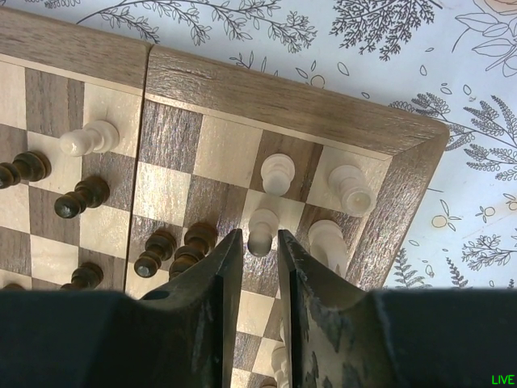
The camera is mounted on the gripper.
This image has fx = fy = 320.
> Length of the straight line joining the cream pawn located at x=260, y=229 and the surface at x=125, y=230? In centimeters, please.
8.1
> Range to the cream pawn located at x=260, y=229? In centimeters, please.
14.5
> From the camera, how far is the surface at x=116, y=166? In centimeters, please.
16.2
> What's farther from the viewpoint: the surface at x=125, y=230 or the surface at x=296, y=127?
surface at x=125, y=230
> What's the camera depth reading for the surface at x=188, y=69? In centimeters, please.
14.3
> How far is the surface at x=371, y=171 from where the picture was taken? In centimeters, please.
15.3
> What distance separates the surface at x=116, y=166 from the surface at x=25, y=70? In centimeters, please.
6.0
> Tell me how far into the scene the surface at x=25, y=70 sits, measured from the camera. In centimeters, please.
15.0
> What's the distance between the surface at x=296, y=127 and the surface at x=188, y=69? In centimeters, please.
5.6
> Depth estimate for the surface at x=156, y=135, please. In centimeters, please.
15.5
